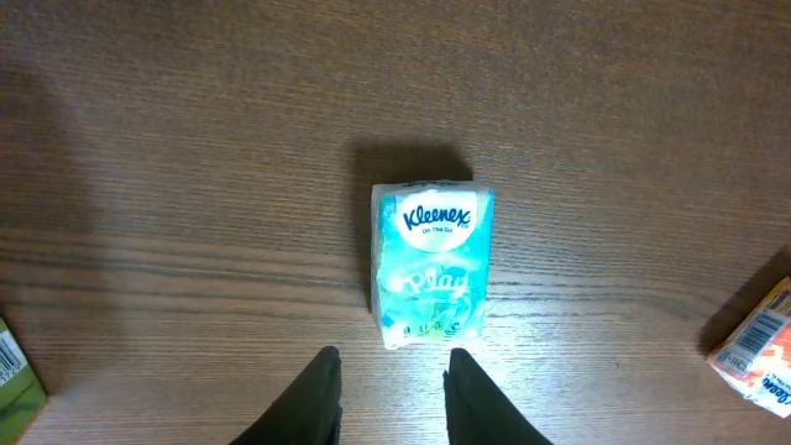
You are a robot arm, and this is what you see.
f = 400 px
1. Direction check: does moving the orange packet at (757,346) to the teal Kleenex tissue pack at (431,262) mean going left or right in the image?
Left.
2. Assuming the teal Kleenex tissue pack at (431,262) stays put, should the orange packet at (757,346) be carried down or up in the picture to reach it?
Up.
